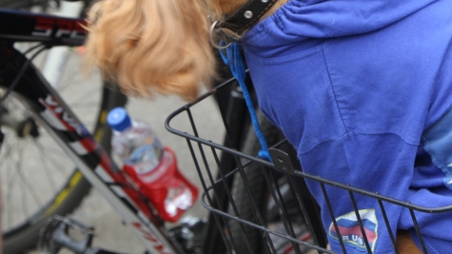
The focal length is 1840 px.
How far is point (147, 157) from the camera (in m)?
2.556
